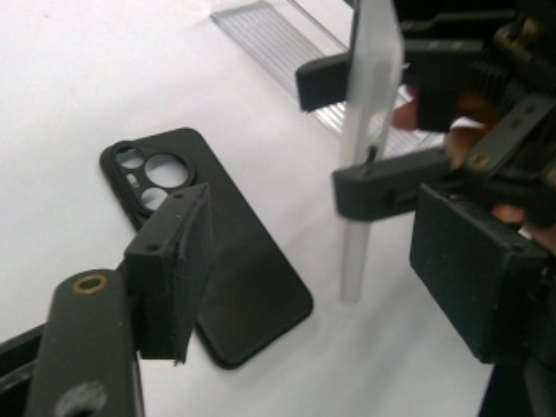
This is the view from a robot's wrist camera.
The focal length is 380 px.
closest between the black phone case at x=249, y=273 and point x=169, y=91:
black phone case at x=249, y=273
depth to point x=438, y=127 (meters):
0.205
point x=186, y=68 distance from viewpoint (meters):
0.333
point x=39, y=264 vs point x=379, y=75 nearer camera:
point x=379, y=75
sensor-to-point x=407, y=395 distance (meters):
0.249
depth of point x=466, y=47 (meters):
0.172
